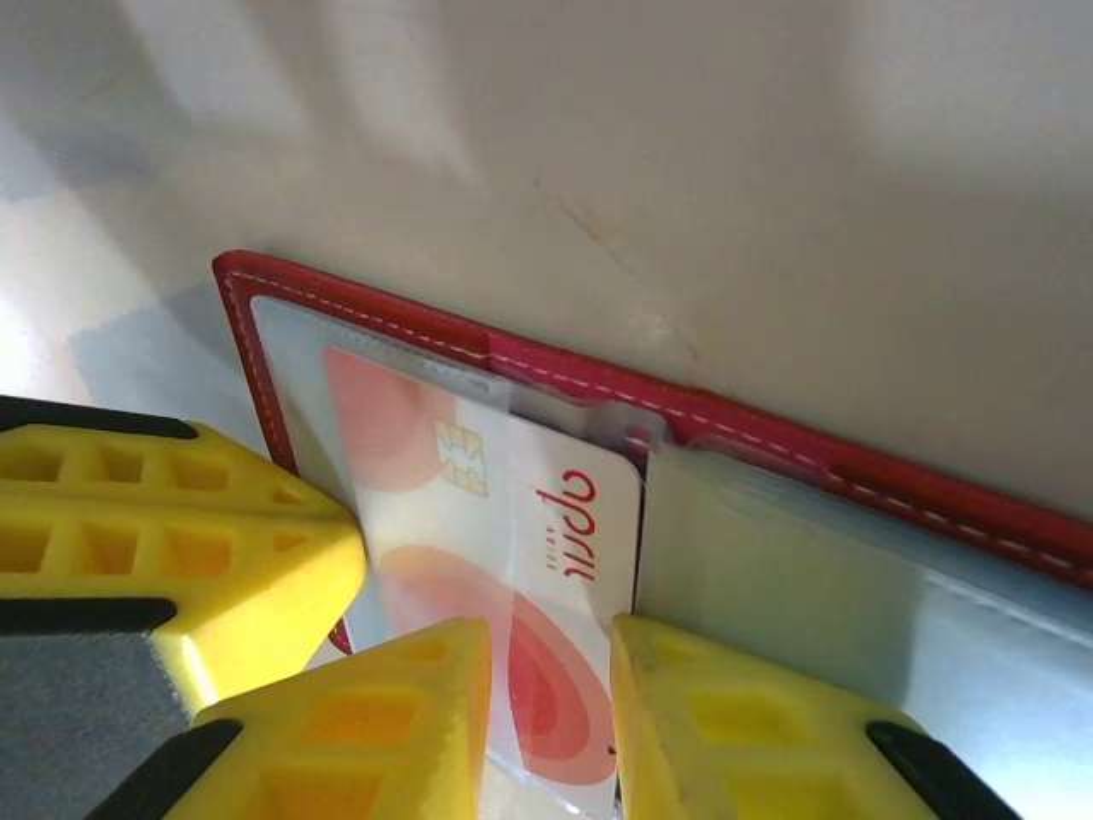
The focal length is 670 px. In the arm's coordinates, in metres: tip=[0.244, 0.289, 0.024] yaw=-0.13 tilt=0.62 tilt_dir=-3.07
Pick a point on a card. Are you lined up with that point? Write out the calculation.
Card: at (499, 520)
Where the gripper would land, going straight down: (567, 632)
Error right in the picture: about -0.012 m
Error up in the picture: about 0.015 m
Picture right, in the arm's axes = (cos(yaw), sin(yaw)) = (cos(-0.13), sin(-0.13)) = (0.992, -0.130)
Picture up, in the arm's axes = (-sin(yaw), cos(yaw)) = (0.130, 0.992)
Move = error right * picture right + error up * picture up = -0.012 * (0.992, -0.130) + 0.015 * (0.130, 0.992) = (-0.010, 0.016) m
Target = tip + move = (0.244, 0.289) + (-0.010, 0.016) = (0.234, 0.305) m
Length of the move = sqrt((-0.010)^2 + 0.016^2) = 0.019 m
Lined up (within 0.02 m)? 0.019 < 0.02, so yes
